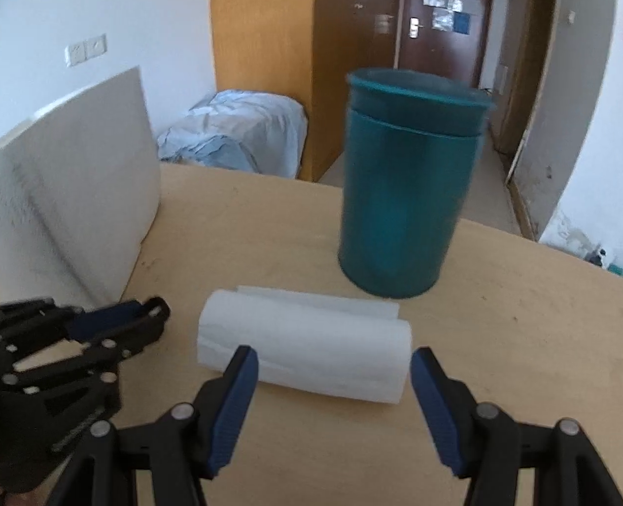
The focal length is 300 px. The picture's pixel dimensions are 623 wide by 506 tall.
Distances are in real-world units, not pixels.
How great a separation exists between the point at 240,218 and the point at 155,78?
127.1 centimetres

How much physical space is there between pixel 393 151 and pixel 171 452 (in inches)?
6.20

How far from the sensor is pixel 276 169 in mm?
1322

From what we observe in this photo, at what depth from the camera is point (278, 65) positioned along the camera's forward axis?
4.206ft

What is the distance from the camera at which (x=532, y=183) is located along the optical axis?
1.377 m

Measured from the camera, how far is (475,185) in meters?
1.814

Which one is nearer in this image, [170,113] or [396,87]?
[396,87]

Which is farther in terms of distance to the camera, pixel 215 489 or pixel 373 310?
pixel 373 310

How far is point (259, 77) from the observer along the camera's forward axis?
1358 millimetres

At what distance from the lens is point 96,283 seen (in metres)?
0.188

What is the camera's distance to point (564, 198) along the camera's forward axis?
99.5 centimetres

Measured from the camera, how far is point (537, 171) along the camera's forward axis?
4.302 feet

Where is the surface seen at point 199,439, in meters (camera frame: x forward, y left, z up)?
(0.065, 0.031, -0.049)

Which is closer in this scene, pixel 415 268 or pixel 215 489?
pixel 215 489

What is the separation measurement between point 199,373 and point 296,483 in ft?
0.297

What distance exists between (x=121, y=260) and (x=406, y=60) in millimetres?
3797

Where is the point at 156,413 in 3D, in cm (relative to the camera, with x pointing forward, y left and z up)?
(15.0, 9.8, -9.7)

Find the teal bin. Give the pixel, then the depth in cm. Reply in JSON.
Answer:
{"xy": [407, 190], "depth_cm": 15.9}
